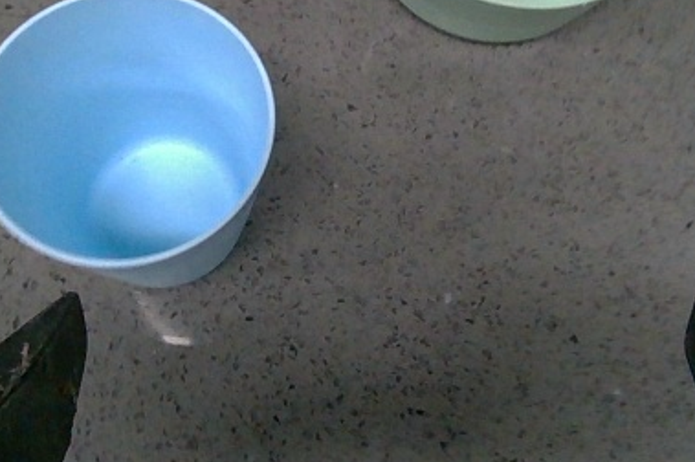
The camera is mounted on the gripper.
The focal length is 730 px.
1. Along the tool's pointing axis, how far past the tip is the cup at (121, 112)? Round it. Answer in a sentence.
Only counting the approach direction, the cup at (121, 112) is forward of the fingertip plane by 13 cm.
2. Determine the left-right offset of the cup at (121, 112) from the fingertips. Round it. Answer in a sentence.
The off-center distance of the cup at (121, 112) from the gripper centerline is 7 cm to the left.
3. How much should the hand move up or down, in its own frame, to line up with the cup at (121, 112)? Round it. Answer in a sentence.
For the arm to point straight at the cup at (121, 112), its up/down shift in the tool frame is 4 cm down.
